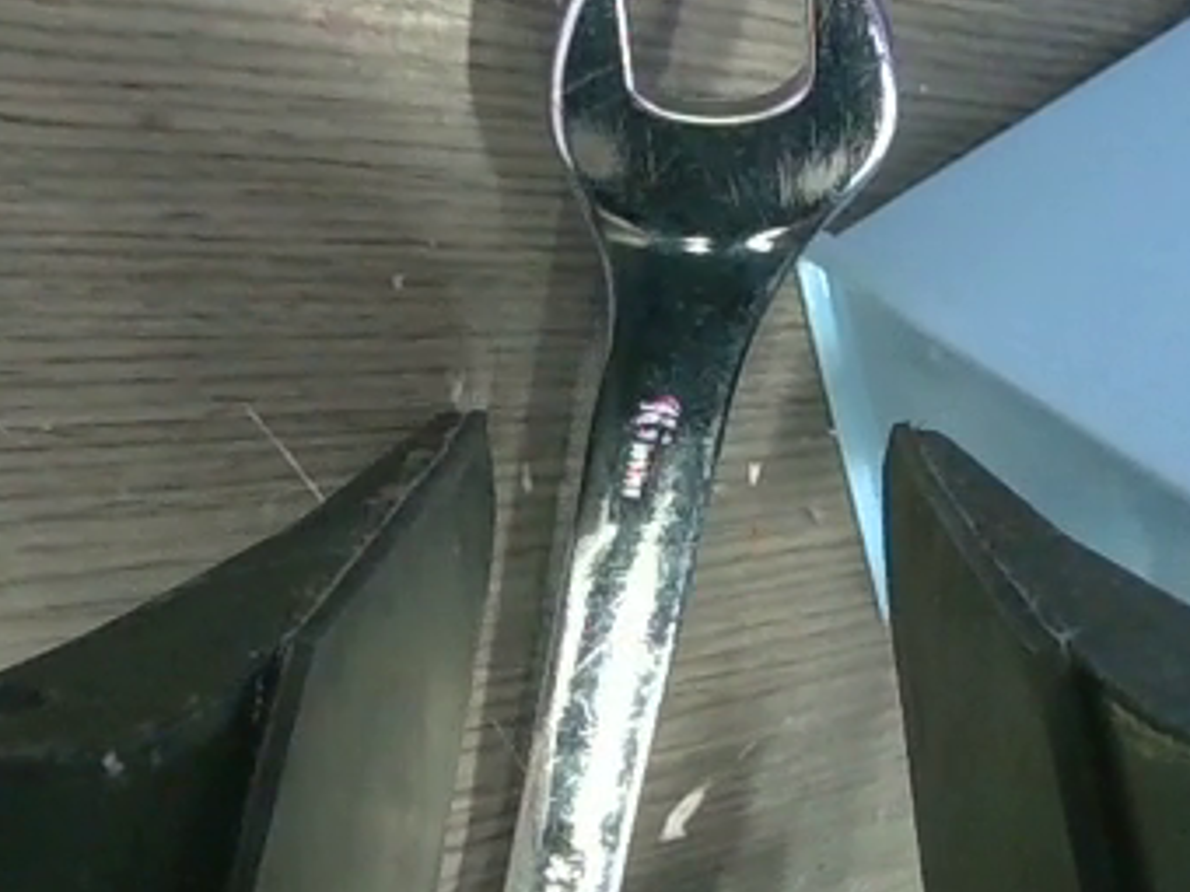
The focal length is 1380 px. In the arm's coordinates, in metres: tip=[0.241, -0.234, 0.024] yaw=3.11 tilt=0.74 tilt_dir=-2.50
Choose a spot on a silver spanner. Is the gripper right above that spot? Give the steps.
Silver spanner: at (708, 204)
Going straight down, the gripper lands at: (676, 445)
Error right in the picture: about -0.003 m
Error up in the picture: about 0.032 m
Picture right, in the arm's axes = (cos(yaw), sin(yaw)) = (cos(3.11), sin(3.11)) = (-1.000, 0.032)
Picture up, in the arm's axes = (-sin(yaw), cos(yaw)) = (-0.032, -1.000)
Move = error right * picture right + error up * picture up = -0.003 * (-1.000, 0.032) + 0.032 * (-0.032, -1.000) = (0.002, -0.032) m
Target = tip + move = (0.241, -0.234) + (0.002, -0.032) = (0.243, -0.266) m
Distance to move = sqrt(0.002^2 + (-0.032)^2) = 0.032 m
Lined up (within 0.02 m)? 0.032 >= 0.02, so no
